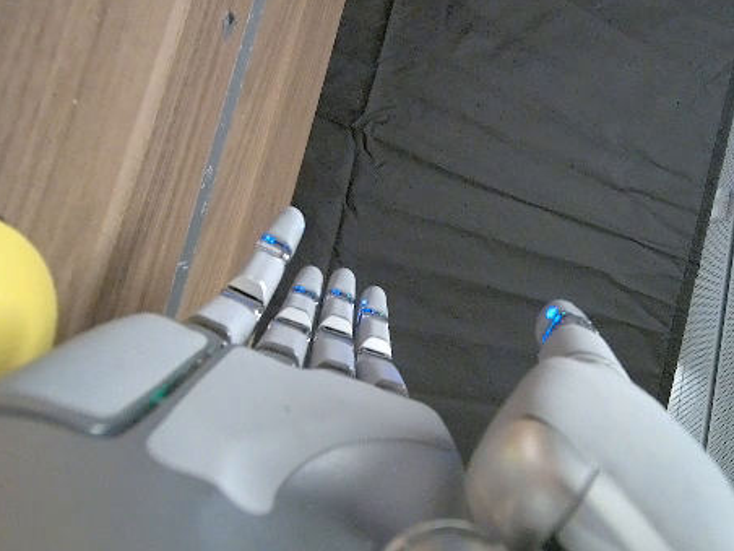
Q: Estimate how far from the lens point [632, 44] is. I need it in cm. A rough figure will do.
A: Roughly 70cm.
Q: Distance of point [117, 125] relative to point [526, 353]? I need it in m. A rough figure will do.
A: Roughly 0.69m.
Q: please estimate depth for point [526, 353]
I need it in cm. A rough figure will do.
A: Roughly 67cm.
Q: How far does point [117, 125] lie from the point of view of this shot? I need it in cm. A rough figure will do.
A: Roughly 17cm.
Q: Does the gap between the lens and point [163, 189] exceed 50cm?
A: Nope.
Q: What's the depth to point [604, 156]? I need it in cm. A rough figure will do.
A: Roughly 70cm.
